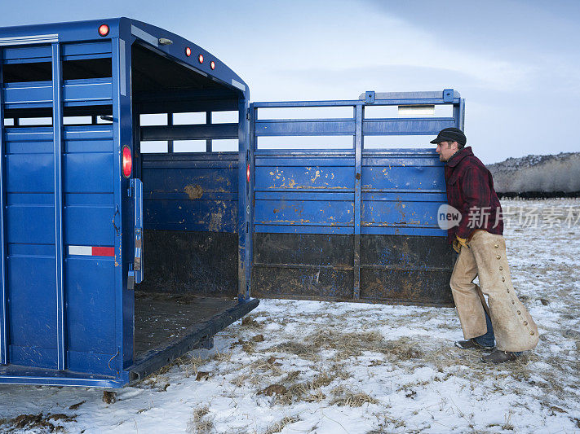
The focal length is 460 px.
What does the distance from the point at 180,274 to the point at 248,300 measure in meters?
1.12

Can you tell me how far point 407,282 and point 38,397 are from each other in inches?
166

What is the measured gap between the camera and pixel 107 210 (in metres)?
3.29

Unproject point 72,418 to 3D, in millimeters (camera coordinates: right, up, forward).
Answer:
(-1647, -1530, 3464)

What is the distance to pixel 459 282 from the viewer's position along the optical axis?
16.5 ft

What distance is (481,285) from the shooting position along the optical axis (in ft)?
15.5

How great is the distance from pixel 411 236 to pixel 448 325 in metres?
1.36

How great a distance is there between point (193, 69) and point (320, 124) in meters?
2.11

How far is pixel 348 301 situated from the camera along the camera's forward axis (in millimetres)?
5985

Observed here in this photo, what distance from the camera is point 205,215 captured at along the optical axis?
611 cm

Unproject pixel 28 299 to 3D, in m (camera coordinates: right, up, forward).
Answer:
(-2.01, -0.64, 3.53)

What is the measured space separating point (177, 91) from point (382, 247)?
10.9 feet

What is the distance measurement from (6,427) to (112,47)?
284 cm

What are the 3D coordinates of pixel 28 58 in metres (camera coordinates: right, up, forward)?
(-1.94, 1.18, 3.40)

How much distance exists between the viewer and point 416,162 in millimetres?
5759

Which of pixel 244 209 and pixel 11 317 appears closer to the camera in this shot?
pixel 11 317

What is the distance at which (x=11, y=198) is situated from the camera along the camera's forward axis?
3492mm

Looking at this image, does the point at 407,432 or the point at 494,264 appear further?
the point at 494,264

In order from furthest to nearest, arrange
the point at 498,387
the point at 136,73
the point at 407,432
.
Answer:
the point at 136,73, the point at 498,387, the point at 407,432

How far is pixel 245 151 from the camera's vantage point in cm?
562

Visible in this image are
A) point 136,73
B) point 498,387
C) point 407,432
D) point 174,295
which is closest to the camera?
point 407,432

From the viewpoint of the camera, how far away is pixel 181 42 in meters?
4.03

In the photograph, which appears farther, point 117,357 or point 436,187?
point 436,187
